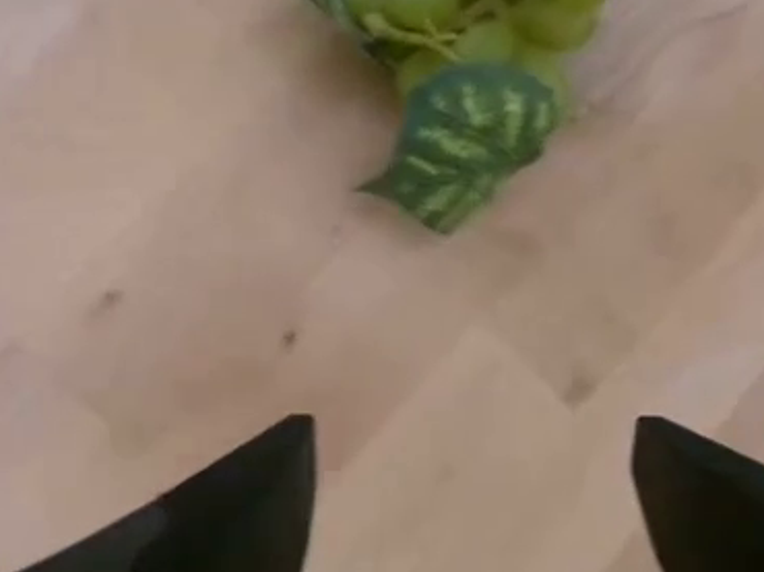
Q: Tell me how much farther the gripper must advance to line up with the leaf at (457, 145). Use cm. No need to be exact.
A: 8 centimetres
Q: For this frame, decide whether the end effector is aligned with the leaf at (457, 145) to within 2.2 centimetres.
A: no
